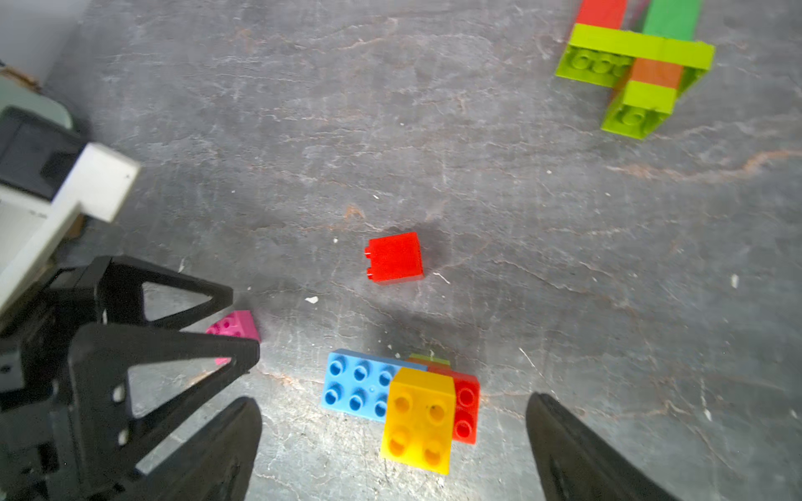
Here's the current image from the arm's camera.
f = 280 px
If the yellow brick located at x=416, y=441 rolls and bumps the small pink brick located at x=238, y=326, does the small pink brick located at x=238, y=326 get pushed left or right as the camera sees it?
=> left
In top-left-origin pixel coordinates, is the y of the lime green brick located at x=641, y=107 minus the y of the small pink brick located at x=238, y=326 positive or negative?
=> negative
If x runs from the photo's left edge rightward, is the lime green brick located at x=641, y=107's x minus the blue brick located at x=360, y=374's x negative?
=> no
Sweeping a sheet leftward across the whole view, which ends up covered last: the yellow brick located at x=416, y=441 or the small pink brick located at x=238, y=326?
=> the small pink brick
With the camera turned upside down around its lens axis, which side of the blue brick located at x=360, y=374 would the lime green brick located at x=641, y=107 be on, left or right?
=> left
